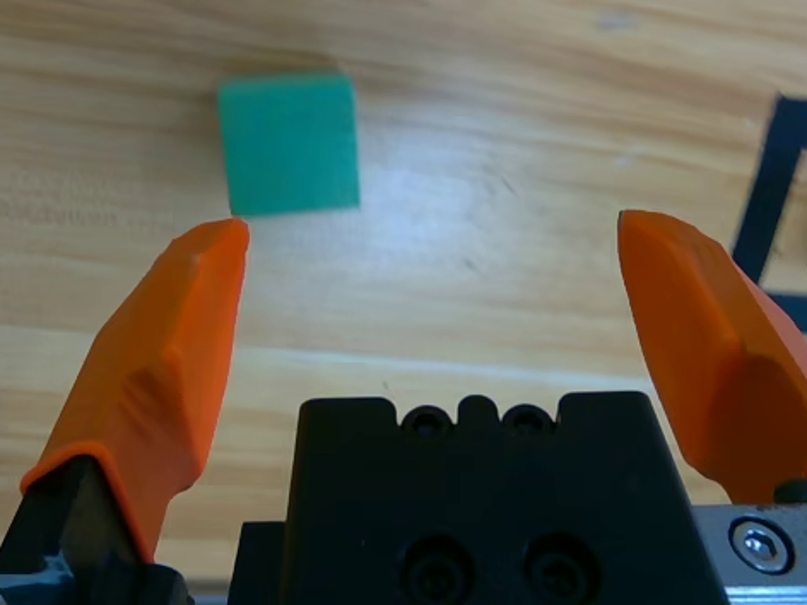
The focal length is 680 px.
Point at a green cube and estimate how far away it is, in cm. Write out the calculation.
Pixel: (286, 125)
Edges: (284, 78), (295, 210)
Size in pixels = sqrt((295 - 284)^2 + (210 - 78)^2) = 132 px
True size: about 4.0 cm
Depth = focal length * true size / size in pixels = 680 * 4.0 / 132 = 20.6 cm
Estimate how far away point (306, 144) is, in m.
0.20
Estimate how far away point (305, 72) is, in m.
0.24
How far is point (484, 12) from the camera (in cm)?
24.1
